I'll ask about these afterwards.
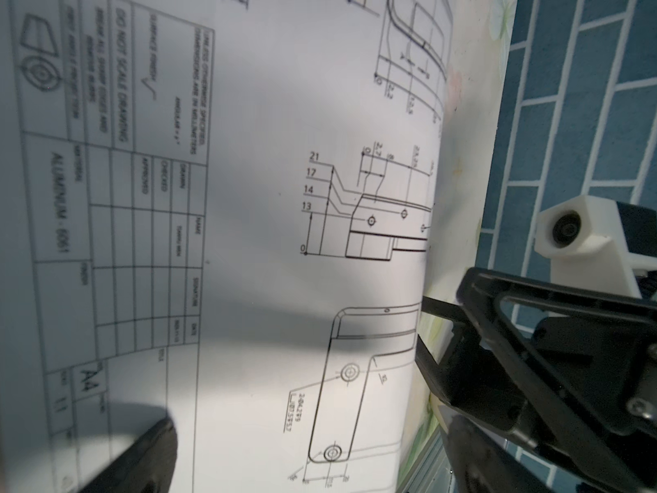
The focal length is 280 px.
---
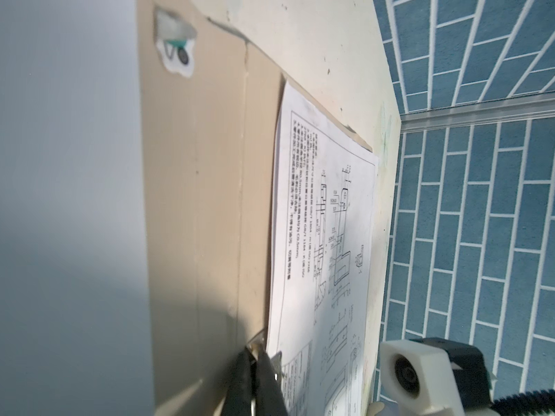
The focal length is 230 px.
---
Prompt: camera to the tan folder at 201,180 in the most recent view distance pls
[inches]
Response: ~3 inches.

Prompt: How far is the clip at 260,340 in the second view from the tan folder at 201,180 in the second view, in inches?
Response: ~3 inches.

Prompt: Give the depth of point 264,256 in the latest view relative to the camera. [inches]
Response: ~4 inches.

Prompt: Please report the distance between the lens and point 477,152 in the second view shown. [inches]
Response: ~23 inches.

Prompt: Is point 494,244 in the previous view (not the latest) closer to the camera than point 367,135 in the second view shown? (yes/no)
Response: No.

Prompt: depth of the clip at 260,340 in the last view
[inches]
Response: ~4 inches.

